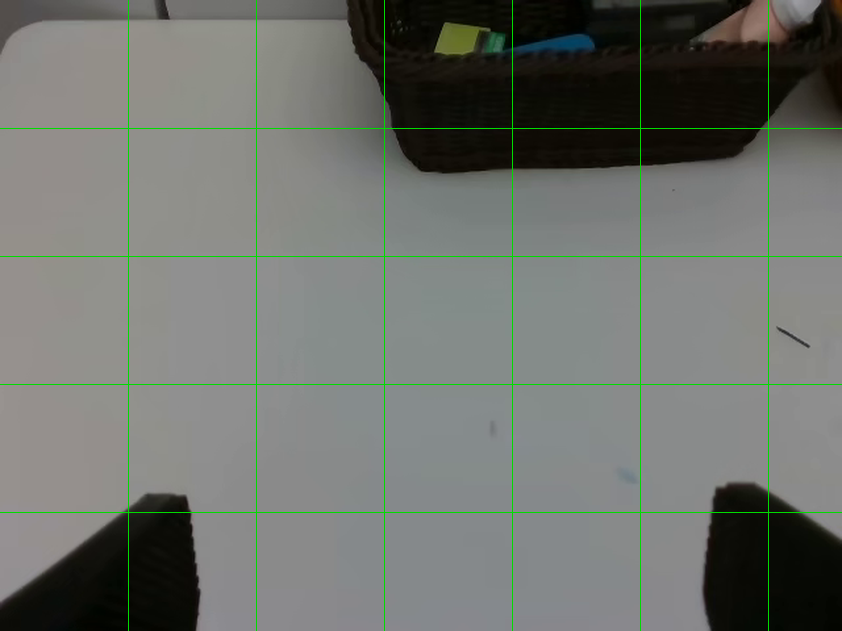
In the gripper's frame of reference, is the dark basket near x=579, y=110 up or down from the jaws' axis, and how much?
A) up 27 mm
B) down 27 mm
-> A) up 27 mm
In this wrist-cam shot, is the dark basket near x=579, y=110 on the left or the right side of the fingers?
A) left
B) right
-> B) right
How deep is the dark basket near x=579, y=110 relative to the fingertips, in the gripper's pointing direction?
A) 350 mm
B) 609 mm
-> A) 350 mm
